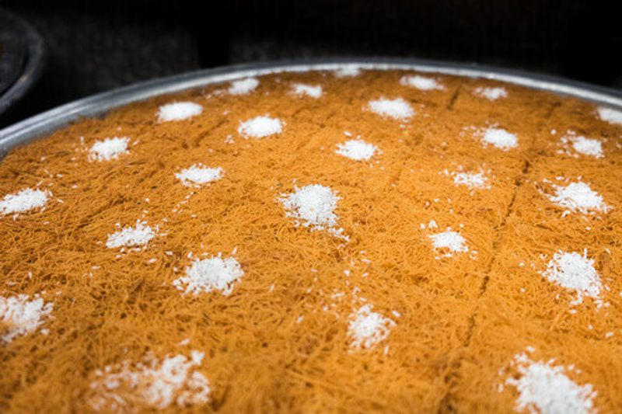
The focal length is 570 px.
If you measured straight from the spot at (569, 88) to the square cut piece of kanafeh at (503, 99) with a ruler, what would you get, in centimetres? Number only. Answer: 4.9
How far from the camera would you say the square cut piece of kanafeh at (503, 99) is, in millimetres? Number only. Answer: 378
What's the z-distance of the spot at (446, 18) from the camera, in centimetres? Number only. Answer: 52.4
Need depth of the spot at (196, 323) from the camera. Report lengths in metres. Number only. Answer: 0.227
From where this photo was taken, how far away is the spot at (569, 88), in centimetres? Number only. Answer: 38.5
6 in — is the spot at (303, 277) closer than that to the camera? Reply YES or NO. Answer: NO
